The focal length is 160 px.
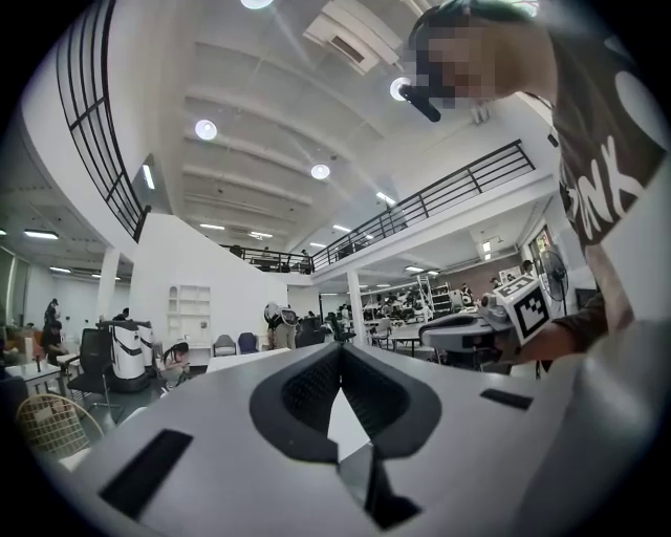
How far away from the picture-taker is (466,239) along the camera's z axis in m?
3.424

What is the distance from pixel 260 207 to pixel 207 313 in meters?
5.510

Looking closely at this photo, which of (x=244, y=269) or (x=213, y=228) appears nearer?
(x=244, y=269)

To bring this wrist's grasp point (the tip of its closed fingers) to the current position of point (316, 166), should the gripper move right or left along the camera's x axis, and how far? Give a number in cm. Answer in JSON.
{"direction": "left", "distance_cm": 56.9}

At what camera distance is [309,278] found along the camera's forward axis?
6.624 metres

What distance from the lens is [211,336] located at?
278.5 cm

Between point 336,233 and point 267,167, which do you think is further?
point 336,233

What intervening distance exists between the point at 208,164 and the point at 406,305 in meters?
7.748

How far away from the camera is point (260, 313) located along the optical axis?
3.819 meters

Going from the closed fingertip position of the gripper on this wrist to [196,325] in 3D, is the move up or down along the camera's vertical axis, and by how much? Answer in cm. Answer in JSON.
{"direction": "down", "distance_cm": 119.4}

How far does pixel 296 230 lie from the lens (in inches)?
344.91

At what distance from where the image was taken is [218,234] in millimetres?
7418

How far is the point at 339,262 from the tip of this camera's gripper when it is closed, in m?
5.124

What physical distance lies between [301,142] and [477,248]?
659.9 centimetres

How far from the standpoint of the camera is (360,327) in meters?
4.491

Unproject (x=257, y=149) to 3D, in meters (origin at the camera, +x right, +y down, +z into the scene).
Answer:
(-2.552, -3.813, 4.092)

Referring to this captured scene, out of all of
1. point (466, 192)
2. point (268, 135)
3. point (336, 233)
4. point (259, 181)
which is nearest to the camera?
point (466, 192)

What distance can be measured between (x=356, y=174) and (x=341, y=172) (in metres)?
0.609

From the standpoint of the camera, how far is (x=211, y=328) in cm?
284.1

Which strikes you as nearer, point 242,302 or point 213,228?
point 242,302

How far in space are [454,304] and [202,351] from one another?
30.615ft

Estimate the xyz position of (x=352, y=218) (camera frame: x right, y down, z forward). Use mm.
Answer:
(813, -2475, 7773)

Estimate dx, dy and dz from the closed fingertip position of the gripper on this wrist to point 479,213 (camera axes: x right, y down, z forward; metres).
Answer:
(2.717, -1.088, 2.217)

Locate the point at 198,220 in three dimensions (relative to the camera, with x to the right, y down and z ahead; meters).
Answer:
(-6.613, -2.249, 6.020)

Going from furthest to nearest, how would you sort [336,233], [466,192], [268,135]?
[336,233]
[268,135]
[466,192]

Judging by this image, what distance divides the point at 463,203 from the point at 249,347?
5512 mm

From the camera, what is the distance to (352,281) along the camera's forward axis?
4887 mm
